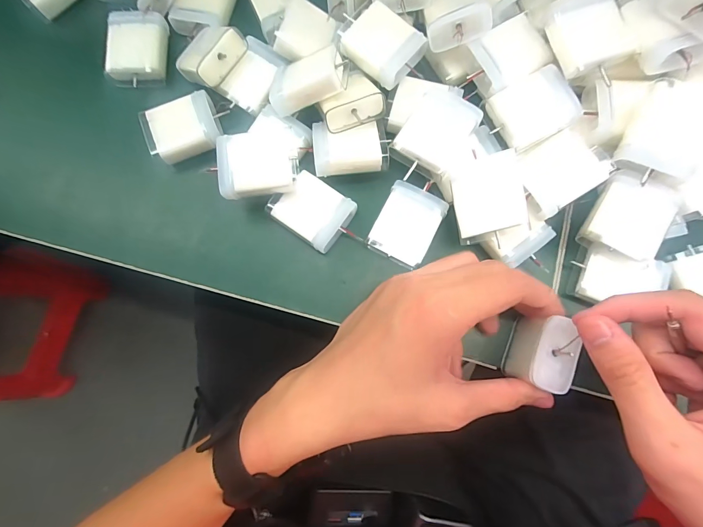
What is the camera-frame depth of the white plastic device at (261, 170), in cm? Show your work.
Edge pixels: (216, 165), (297, 165)
Physical size across the line of sight ≈ 5.5 cm
Size in the image = 297 − 216 = 81 px
Focal length ≈ 360 px
Distance from the camera = focal length × physical size / size in the image = 360 × 5.5 / 81 = 24.4 cm
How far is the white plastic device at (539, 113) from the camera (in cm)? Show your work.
Edge pixels: (495, 126), (570, 85)
Physical size across the line of sight ≈ 5.7 cm
Size in the image = √((570 − 495)² + (126 − 85)²) = 85 px
Distance from the camera = focal length × physical size / size in the image = 360 × 5.7 / 85 = 24.1 cm
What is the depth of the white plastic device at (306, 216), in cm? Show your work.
Edge pixels: (272, 196), (335, 242)
Physical size across the line of sight ≈ 5.5 cm
Size in the image = √((335 − 272)² + (242 − 196)²) = 78 px
Distance from the camera = focal length × physical size / size in the image = 360 × 5.5 / 78 = 25.4 cm
